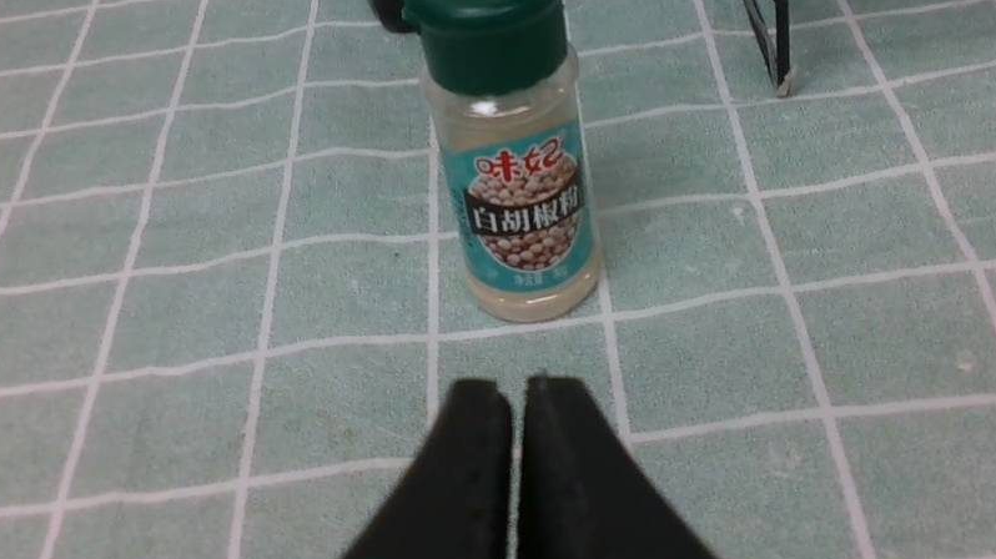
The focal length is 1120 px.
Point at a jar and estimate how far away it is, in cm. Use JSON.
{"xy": [509, 129], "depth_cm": 26.7}
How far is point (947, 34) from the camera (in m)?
0.375
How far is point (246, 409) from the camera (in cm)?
30.0
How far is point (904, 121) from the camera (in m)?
0.346
